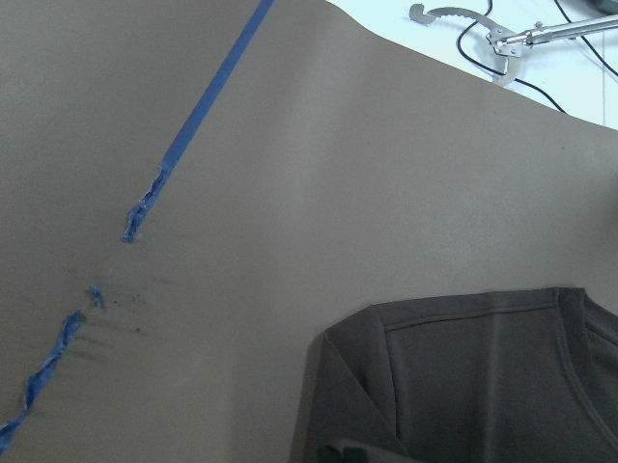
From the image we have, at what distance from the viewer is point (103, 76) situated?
0.32 meters

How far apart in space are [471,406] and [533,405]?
42 mm

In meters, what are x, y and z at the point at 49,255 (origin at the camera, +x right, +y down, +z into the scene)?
(-0.148, 0.012, 0.256)

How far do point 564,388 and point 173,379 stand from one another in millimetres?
239

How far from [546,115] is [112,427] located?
0.40 meters

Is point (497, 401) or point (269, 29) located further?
point (269, 29)

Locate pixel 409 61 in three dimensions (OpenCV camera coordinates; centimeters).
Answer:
(8.6, -14.8, 38.3)

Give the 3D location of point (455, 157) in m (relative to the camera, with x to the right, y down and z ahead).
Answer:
(0.113, -0.059, 0.349)

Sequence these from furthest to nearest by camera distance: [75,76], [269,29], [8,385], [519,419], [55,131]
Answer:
[269,29], [75,76], [55,131], [519,419], [8,385]

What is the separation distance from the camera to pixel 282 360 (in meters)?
0.26

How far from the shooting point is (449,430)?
0.26m

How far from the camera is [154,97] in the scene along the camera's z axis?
31.6 cm

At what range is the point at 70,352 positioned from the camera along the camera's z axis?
0.24 meters

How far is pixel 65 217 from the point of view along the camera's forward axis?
0.27 meters

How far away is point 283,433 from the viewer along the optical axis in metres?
0.24

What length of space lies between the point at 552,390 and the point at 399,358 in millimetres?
102

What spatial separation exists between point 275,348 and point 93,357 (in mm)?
98

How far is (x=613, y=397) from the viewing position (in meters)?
0.29

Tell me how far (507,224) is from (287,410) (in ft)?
0.68

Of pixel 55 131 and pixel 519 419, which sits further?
pixel 55 131

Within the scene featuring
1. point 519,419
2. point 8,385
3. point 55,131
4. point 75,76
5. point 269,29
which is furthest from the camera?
point 269,29

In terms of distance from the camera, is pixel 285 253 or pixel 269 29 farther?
pixel 269 29

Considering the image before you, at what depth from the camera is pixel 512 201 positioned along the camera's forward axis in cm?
34.2
